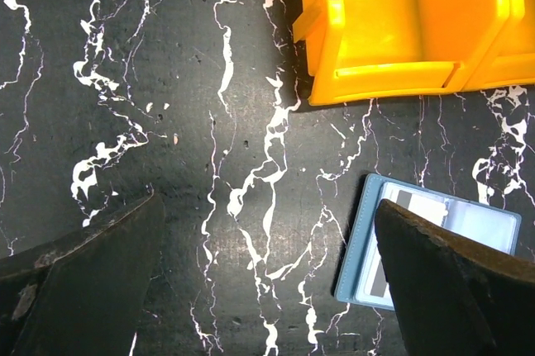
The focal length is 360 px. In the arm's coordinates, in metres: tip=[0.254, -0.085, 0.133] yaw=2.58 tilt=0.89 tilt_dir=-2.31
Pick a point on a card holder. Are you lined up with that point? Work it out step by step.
Card holder: at (474, 215)
Going straight down, the gripper lands at: (232, 184)
Error right in the image ≈ 0.201 m
Error up in the image ≈ -0.027 m
Image right, in the arm's axes = (cos(yaw), sin(yaw)) = (cos(2.58), sin(2.58)) = (-0.846, 0.533)
Image up, in the arm's axes = (-sin(yaw), cos(yaw)) = (-0.533, -0.846)
Move = error right × image right + error up × image up = 0.201 × (-0.846, 0.533) + (-0.027) × (-0.533, -0.846) = (-0.156, 0.130) m
New position = tip + move = (0.254, -0.085) + (-0.156, 0.130) = (0.098, 0.045) m
Length of the move = √((-0.156)² + 0.130²) = 0.203 m
Lined up (within 0.02 m)? 0.203 ≥ 0.02, so no
